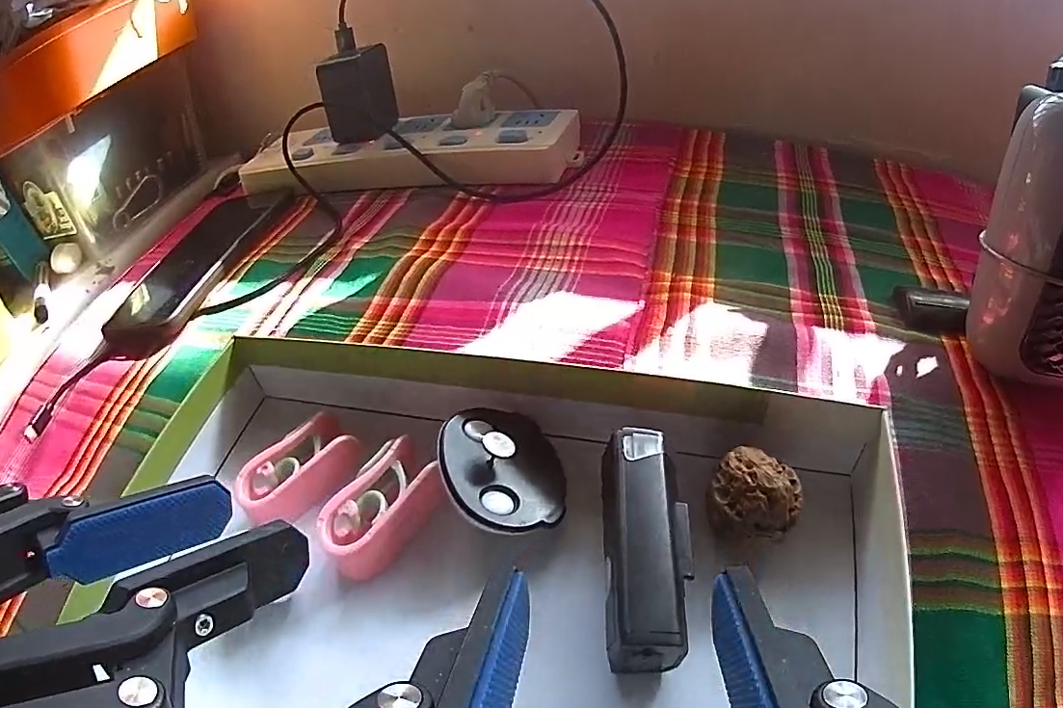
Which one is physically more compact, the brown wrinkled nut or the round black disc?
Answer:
brown wrinkled nut
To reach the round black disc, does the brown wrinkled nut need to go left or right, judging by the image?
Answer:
left
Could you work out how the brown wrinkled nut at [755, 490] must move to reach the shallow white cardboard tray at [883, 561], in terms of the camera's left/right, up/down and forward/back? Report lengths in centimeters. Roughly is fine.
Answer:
right: 4, down: 2 and back: 1
